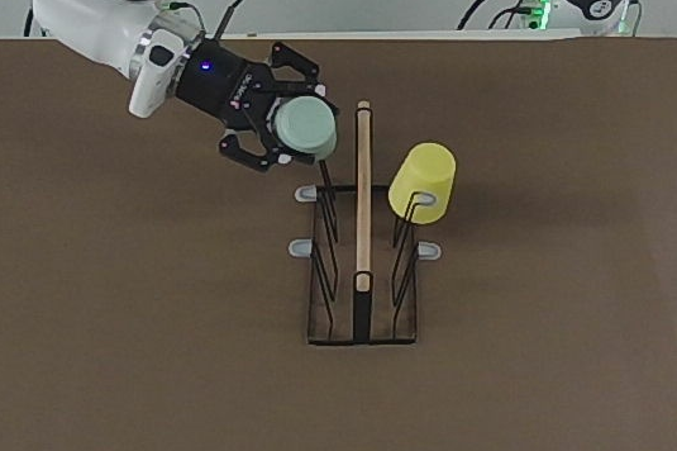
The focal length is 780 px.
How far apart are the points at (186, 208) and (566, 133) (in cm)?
55.6
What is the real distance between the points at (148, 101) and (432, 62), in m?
0.547
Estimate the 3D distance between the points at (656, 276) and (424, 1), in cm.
119.4
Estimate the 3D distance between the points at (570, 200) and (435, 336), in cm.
28.5
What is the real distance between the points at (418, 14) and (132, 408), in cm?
141.2
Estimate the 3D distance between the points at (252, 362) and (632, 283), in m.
0.490
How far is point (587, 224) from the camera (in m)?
1.047
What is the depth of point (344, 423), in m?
0.886
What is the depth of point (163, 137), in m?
1.125
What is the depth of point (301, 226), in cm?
104.1
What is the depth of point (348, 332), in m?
0.941
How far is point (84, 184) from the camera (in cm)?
107.1
